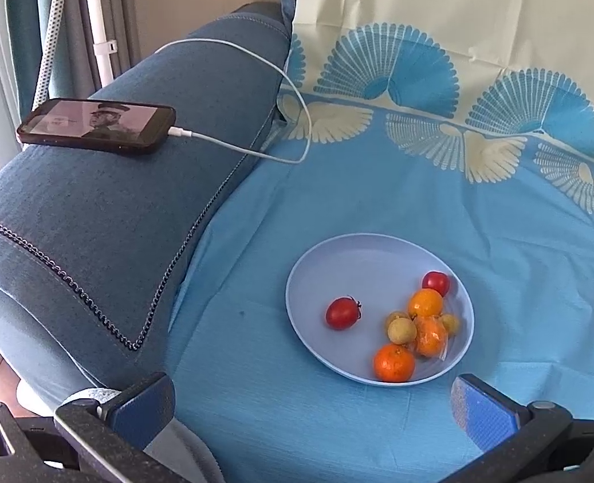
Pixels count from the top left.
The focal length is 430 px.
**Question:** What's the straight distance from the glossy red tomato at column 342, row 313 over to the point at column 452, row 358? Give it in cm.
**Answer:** 11 cm

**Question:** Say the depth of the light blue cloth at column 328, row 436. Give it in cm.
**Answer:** 33 cm

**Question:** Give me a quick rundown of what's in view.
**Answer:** A pale round plate holding red, orange and tan fruit sits on a blue cloth with a fan-like pattern towards the back. To the left, a phone with its screen on is plugged into a white cable and rests on a blue padded armrest. The gripper's two jaws show at the bottom edge.

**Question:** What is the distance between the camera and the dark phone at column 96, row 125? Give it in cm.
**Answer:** 37 cm

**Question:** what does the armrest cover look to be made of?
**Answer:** It looks like woven, denim-like fabric.

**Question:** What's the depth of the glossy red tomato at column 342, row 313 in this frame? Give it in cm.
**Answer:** 40 cm

